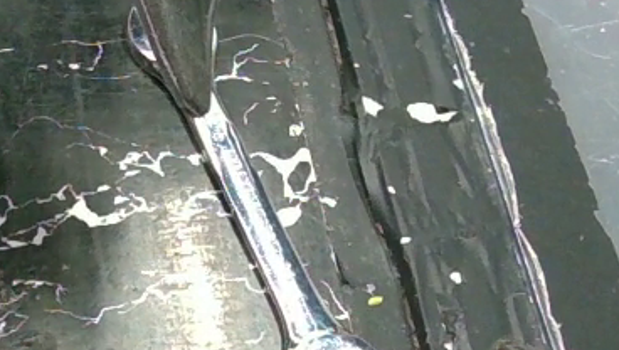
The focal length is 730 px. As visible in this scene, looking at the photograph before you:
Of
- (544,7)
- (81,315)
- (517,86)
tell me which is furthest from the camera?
(544,7)

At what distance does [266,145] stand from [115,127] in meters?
0.07

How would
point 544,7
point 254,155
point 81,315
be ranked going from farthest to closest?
point 544,7 → point 254,155 → point 81,315

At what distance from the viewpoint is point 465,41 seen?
417 mm

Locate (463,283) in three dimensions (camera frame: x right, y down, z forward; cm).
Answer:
(7.4, 5.2, 34.9)

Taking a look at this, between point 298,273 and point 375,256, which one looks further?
point 375,256

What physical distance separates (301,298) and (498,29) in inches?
8.24

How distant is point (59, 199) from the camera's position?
0.30 meters

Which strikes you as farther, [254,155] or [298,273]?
[254,155]

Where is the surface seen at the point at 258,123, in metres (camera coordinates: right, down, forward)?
(-0.025, -0.024, 0.351)

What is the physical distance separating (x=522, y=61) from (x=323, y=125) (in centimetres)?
13.2

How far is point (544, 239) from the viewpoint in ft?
1.22

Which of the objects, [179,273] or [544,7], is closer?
[179,273]

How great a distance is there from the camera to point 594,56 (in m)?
0.44

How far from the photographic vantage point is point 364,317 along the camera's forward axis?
1.074 ft

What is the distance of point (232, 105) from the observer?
0.35 meters

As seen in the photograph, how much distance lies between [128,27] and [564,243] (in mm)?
239

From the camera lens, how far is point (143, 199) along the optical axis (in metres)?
0.32

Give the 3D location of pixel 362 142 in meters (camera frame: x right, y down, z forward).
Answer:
(0.026, -0.015, 0.370)

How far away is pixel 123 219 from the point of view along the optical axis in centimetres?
30.8

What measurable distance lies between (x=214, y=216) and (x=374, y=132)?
9.9 cm

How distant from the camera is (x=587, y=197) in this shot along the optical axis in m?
0.39

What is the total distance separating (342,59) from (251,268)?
5.13 inches
